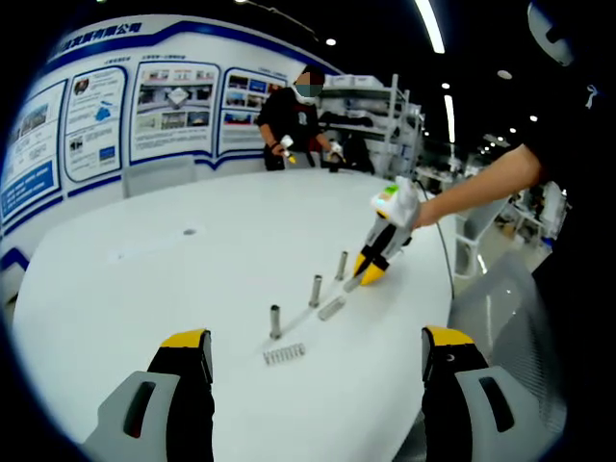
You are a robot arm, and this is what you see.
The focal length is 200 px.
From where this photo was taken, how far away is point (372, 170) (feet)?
7.5 feet
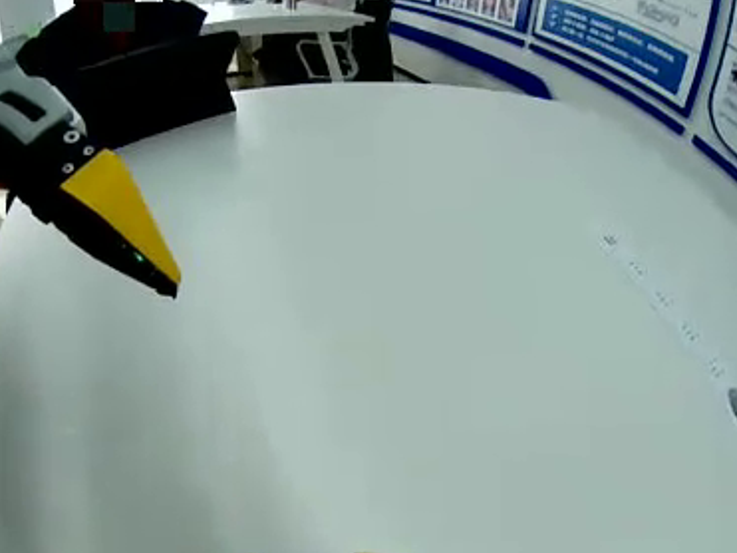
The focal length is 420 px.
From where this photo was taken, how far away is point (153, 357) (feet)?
0.7 feet
